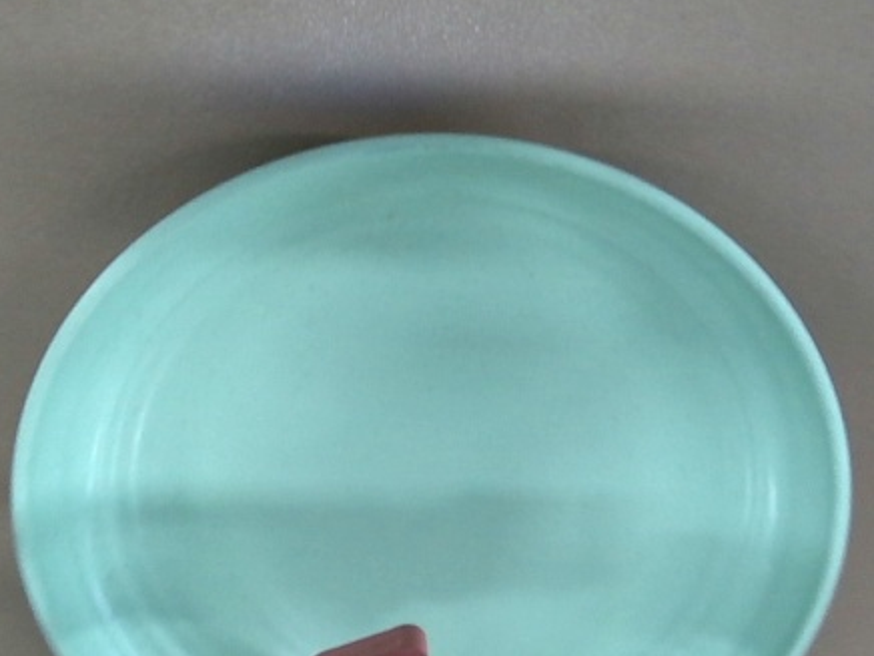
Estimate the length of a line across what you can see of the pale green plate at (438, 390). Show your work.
Physical size ≈ 18.8 cm
Edge pixels: (19, 427), (849, 490)
Apparent size = sqrt((849 - 19)^2 + (490 - 427)^2) = 832 px
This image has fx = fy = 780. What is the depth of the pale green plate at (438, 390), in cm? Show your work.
Distance from the camera = focal length * physical size / apparent size = 780 * 18.8 / 832 = 17.6 cm
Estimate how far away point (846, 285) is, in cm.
18.4
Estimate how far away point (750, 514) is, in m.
0.196
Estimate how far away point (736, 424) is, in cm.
18.8
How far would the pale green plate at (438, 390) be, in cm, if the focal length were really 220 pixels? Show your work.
Distance from the camera = focal length * physical size / apparent size = 220 * 18.8 / 832 = 5.0 cm
